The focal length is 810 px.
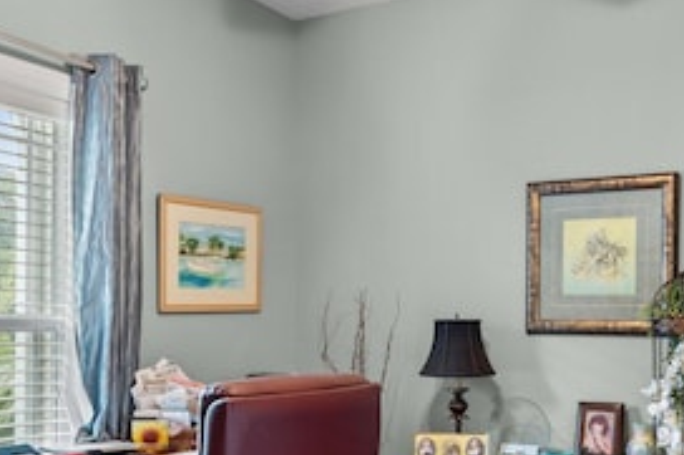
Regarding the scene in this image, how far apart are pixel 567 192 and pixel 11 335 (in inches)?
84.7

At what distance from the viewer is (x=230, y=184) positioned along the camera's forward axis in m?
3.83

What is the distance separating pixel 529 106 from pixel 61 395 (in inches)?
85.5

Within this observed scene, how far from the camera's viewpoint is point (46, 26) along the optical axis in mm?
3165

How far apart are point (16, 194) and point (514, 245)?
190 centimetres

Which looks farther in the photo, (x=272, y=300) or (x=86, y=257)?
(x=272, y=300)

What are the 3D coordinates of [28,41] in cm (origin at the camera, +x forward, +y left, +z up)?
(307, 104, 62)

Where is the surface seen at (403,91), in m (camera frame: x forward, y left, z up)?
(3.87, -0.30, 0.62)

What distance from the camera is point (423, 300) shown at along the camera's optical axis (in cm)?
370

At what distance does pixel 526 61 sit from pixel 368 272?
121 cm

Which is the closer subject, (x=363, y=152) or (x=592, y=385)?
(x=592, y=385)

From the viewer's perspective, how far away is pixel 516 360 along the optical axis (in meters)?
3.38

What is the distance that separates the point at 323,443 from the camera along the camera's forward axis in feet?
6.52

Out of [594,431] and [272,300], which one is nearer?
[594,431]

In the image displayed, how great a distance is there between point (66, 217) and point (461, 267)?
1.59m

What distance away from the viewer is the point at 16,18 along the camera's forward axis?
3072mm

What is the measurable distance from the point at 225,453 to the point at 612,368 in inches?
73.0

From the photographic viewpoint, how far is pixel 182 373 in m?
3.39

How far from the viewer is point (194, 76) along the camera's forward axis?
3.71 metres

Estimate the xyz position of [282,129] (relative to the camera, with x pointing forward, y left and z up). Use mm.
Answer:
(4132, 265, 463)

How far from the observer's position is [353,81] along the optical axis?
4048mm
